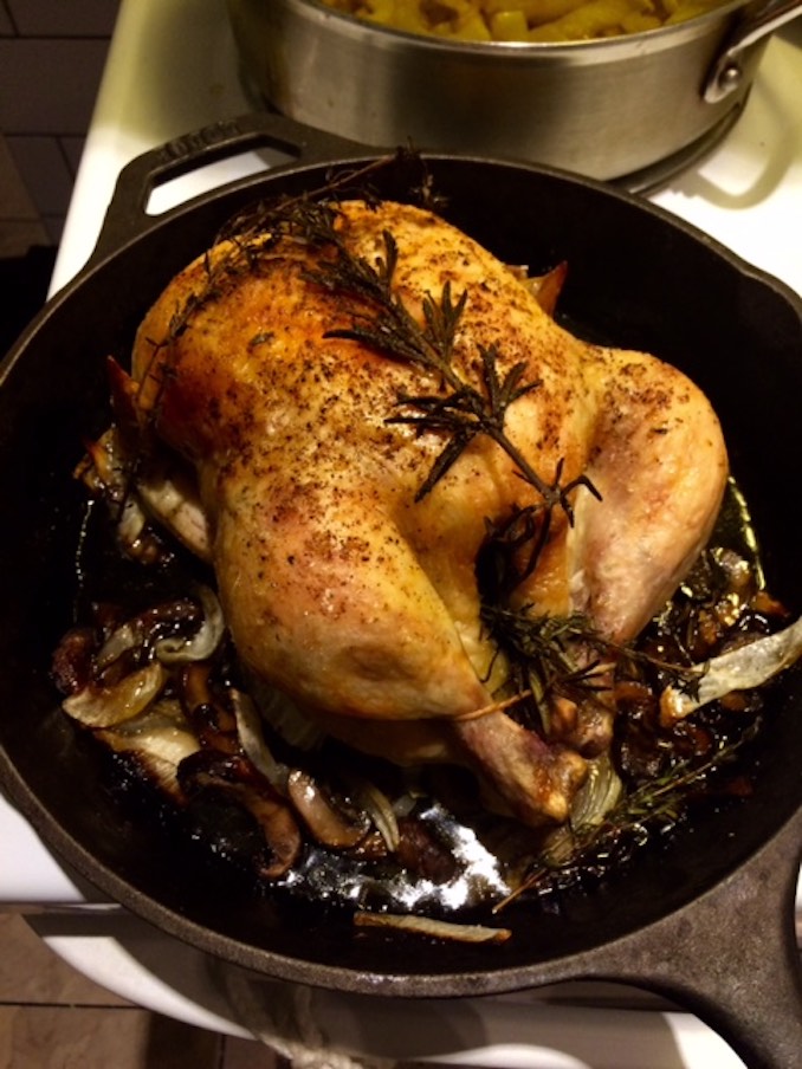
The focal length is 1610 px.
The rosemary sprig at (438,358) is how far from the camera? 504 millimetres
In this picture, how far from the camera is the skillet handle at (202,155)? 617 millimetres
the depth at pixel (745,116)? 731 millimetres
